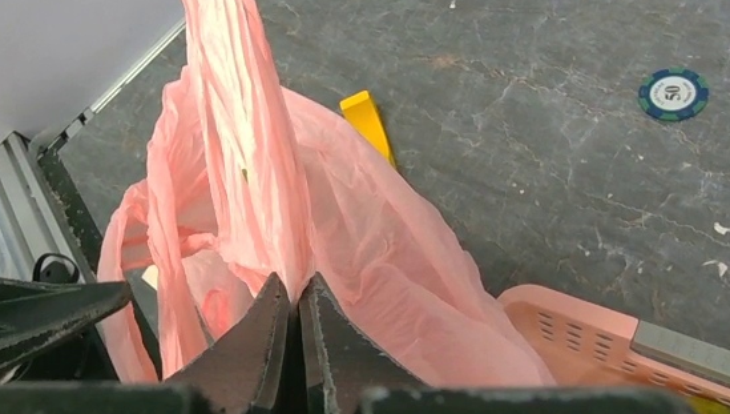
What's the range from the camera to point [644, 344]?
28.1 centimetres

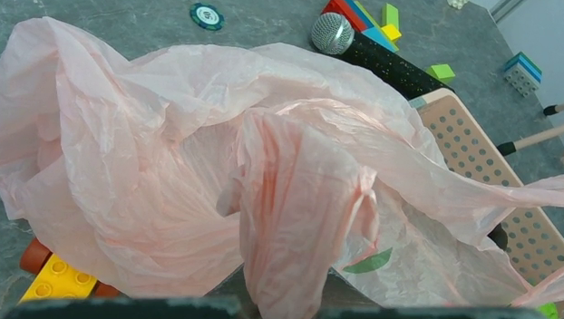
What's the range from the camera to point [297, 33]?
52.9 centimetres

